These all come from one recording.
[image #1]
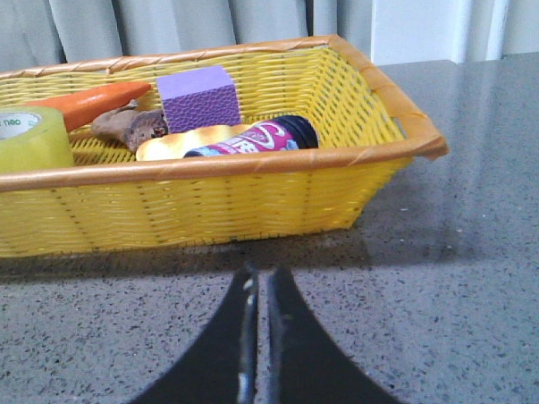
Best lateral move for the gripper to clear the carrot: right.
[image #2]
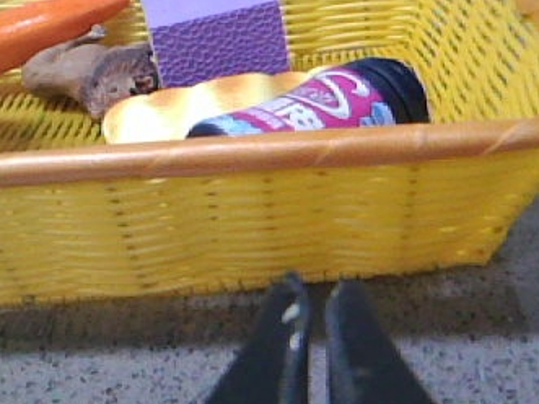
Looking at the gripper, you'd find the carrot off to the left in this shot.
